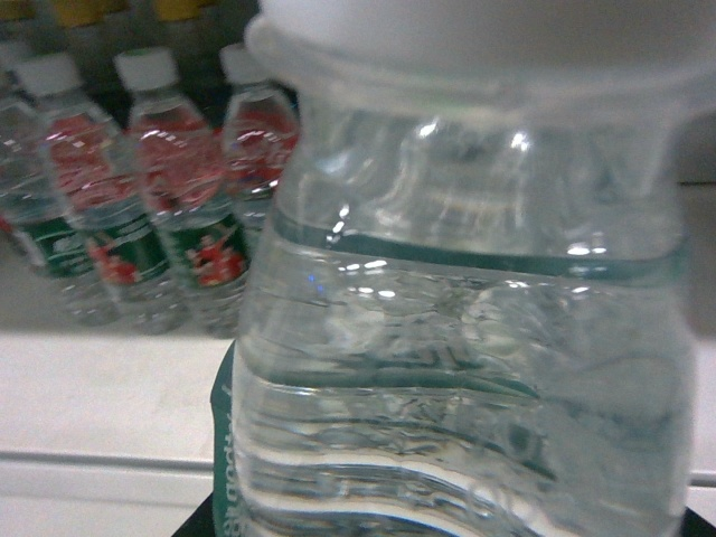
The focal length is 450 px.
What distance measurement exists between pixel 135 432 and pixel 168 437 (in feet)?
0.09

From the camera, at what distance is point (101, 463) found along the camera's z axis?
31.3 cm

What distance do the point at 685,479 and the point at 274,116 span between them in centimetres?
32.0

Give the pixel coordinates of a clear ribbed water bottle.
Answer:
[470, 337]

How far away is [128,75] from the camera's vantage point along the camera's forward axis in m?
0.27

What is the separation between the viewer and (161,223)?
0.32 m

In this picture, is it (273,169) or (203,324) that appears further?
(203,324)

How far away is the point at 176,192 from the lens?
30.2 cm

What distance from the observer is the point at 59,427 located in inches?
13.04

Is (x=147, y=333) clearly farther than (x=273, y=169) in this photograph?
Yes

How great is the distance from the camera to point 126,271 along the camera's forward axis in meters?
0.35

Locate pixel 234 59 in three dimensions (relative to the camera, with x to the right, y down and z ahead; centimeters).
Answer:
(-7.7, -12.9, 25.9)

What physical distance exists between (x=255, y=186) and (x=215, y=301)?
0.11m

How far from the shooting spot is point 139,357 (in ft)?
1.26

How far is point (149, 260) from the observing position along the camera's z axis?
354 mm

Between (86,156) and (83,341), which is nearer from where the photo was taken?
(86,156)

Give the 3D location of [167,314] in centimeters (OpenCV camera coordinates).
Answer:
(-17.4, 3.1, 39.0)

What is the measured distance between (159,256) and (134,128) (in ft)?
0.35
